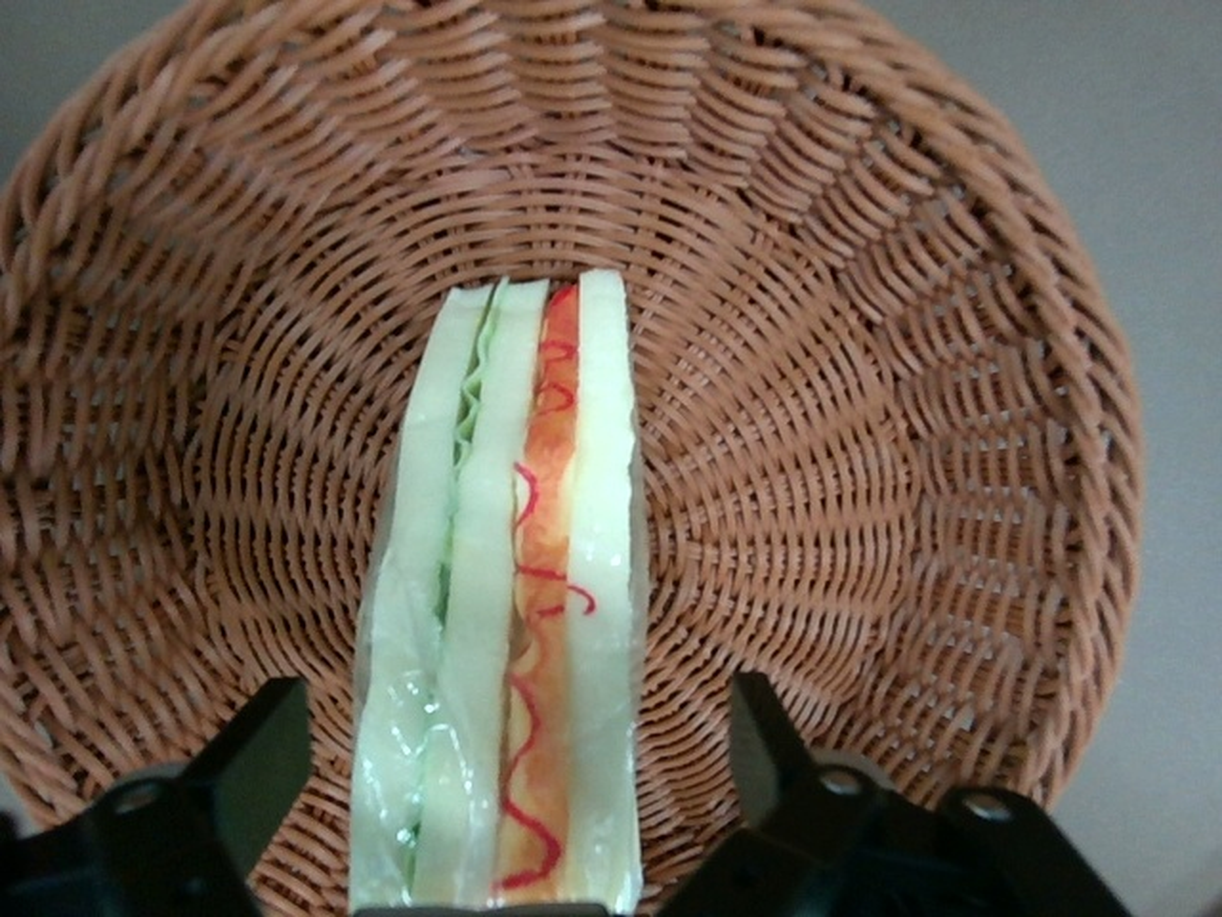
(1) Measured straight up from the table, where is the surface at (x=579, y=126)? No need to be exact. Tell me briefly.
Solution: Measured up from the table, the surface at (x=579, y=126) is at 2 cm.
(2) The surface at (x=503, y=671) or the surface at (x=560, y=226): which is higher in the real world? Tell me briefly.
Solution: The one that's higher is the surface at (x=503, y=671).
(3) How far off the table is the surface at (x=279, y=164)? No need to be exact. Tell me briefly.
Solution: Measured up from the table, the surface at (x=279, y=164) is at 3 cm.
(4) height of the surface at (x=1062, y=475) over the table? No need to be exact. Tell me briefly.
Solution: The surface at (x=1062, y=475) is 5 cm above the table.
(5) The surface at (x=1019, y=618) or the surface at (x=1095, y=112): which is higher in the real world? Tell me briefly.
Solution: The one that's higher is the surface at (x=1019, y=618).
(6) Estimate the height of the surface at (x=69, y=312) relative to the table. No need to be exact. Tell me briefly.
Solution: Relative to the table, the height of the surface at (x=69, y=312) is 5 cm.
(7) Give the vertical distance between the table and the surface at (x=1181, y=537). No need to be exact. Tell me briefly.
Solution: Measured up from the table, the surface at (x=1181, y=537) is at 0 cm.
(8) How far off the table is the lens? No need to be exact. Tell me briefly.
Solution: The lens's height over the table is 23 cm.
